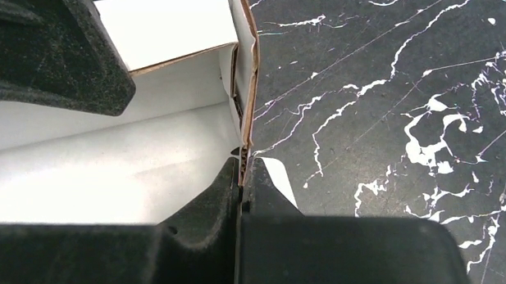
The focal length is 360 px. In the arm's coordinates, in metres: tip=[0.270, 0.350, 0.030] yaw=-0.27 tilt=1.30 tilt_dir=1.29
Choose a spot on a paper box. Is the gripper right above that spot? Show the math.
Paper box: at (103, 169)
Going straight down, the gripper lands at: (243, 175)
Gap right in the picture ≈ -0.063 m
Gap up in the picture ≈ 0.002 m
Picture right, in the arm's axes = (cos(yaw), sin(yaw)) = (cos(-0.27), sin(-0.27)) = (0.964, -0.267)
Picture up, in the arm's axes = (-sin(yaw), cos(yaw)) = (0.267, 0.964)
Move = gap right · picture right + gap up · picture up = -0.063 · (0.964, -0.267) + 0.002 · (0.267, 0.964) = (-0.060, 0.019) m
Target = tip + move = (0.270, 0.350) + (-0.060, 0.019) = (0.210, 0.369) m
Length of the move = √((-0.060)² + 0.019²) = 0.063 m
Lined up (within 0.02 m)? 0.063 ≥ 0.02, so no
